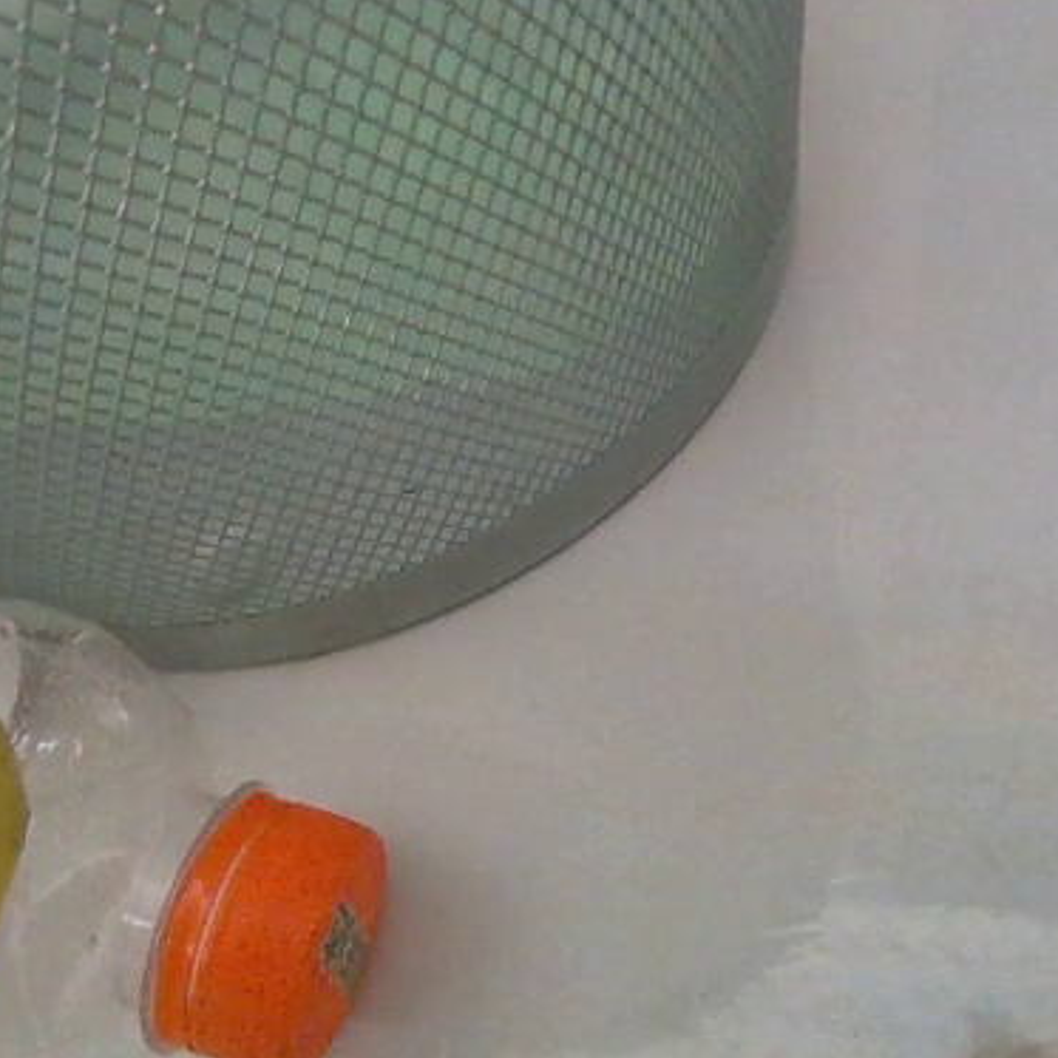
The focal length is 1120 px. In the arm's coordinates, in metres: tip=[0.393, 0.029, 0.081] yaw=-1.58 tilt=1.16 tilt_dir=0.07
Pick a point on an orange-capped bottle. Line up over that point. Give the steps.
Orange-capped bottle: pixel (80, 789)
Where the gripper would land: (655, 959)
Error right in the image ≈ -0.068 m
Error up in the image ≈ 0.013 m
Image right, in the arm's axes = (cos(yaw), sin(yaw)) = (cos(-1.58), sin(-1.58)) = (-0.009, -1.000)
Image up, in the arm's axes = (-sin(yaw), cos(yaw)) = (1.000, -0.009)
Move = error right × image right + error up × image up = -0.068 × (-0.009, -1.000) + 0.013 × (1.000, -0.009) = (0.014, 0.068) m
Target = tip + move = (0.393, 0.029) + (0.014, 0.068) = (0.407, 0.097) m
Length of the move = √(0.014² + 0.068²) = 0.069 m
Lined up to begin with (within 0.02 m)? 0.069 ≥ 0.02, so no
